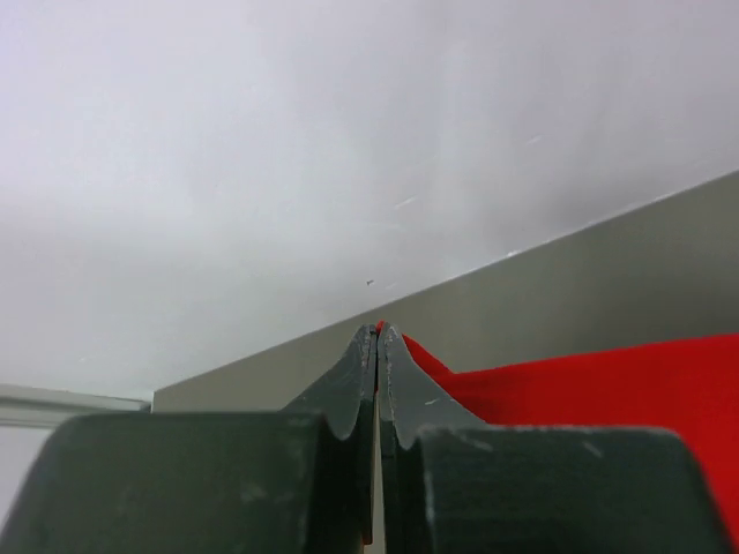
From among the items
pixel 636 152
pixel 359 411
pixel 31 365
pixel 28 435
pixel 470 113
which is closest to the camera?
pixel 359 411

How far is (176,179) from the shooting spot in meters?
0.198

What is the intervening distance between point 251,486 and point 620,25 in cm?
19.2

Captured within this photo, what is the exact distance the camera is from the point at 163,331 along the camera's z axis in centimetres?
33.5

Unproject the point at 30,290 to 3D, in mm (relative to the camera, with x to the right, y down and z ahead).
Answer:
(-202, 7, 261)

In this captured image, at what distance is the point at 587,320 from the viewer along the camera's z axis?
0.259m

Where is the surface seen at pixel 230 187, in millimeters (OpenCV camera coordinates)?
(-67, -42, 207)

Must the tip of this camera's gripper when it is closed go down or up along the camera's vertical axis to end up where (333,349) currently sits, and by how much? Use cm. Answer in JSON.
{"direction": "down", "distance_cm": 3.6}

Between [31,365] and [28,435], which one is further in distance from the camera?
[28,435]

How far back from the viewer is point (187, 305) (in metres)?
0.303

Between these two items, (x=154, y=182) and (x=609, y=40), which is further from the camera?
(x=154, y=182)

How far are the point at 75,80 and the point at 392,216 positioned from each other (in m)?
0.148

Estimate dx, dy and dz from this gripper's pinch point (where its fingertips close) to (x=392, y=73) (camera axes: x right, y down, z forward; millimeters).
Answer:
(5, -94, 16)

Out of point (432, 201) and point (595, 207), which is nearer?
point (432, 201)

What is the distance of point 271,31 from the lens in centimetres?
14.5

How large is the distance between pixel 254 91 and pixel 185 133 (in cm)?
3.5

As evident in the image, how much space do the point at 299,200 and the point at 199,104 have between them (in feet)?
0.223

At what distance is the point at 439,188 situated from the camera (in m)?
0.229

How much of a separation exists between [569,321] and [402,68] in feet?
0.580

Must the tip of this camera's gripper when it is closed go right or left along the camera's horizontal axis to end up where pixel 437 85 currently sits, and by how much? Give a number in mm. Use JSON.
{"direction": "right", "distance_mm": 23}

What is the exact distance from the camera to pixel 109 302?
0.937ft

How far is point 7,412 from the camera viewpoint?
0.387 meters

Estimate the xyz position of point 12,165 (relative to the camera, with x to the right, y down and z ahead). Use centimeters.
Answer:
(-14.6, -4.5, 17.9)

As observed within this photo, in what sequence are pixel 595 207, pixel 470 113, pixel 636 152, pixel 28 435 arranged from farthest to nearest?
pixel 28 435, pixel 595 207, pixel 636 152, pixel 470 113

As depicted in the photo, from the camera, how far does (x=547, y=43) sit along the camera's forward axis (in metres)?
0.163

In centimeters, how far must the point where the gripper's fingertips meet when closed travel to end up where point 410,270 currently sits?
15.3

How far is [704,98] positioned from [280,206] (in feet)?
0.655
